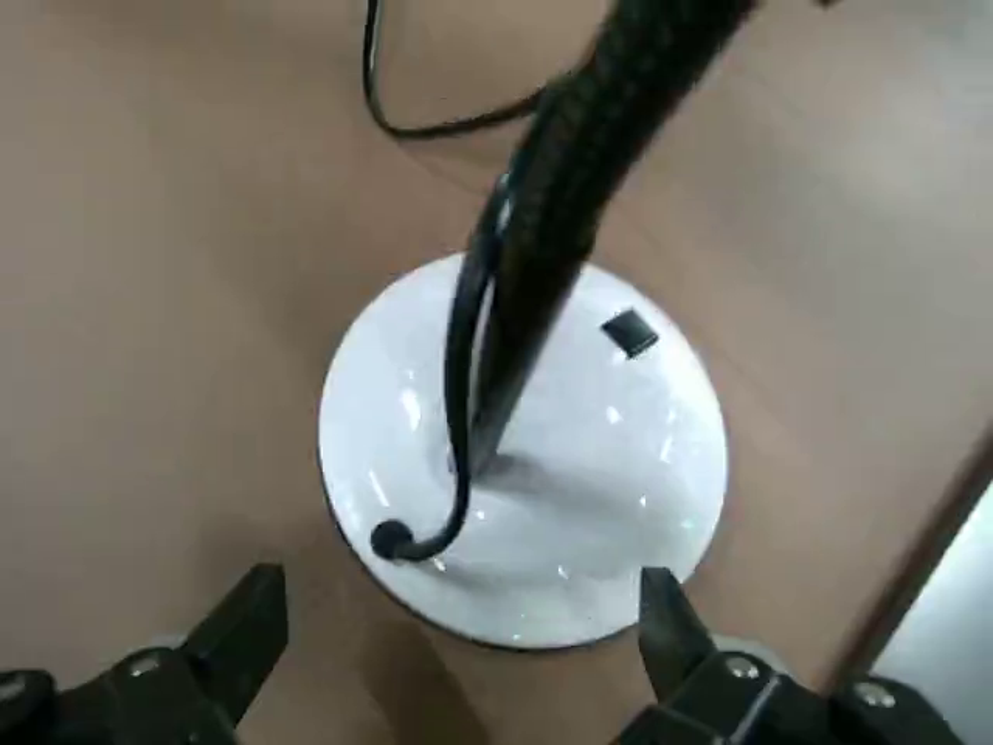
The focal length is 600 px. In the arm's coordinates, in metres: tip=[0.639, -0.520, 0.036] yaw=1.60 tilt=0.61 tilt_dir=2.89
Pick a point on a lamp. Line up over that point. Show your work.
Lamp: pixel (467, 623)
Spot straight below the gripper: (455, 588)
Error right in the image: about 0.004 m
Error up in the image: about -0.009 m
Image right, in the arm's axes = (cos(yaw), sin(yaw)) = (cos(1.60), sin(1.60)) = (-0.029, 1.000)
Image up, in the arm's axes = (-sin(yaw), cos(yaw)) = (-1.000, -0.029)
Move = error right * image right + error up * image up = 0.004 * (-0.029, 1.000) + (-0.009) * (-1.000, -0.029) = (0.009, 0.004) m
Target = tip + move = (0.639, -0.520) + (0.009, 0.004) = (0.648, -0.516) m
Distance to move = sqrt(0.009^2 + 0.004^2) = 0.010 m
Lined up to begin with (within 0.02 m)? 0.010 < 0.02, so yes
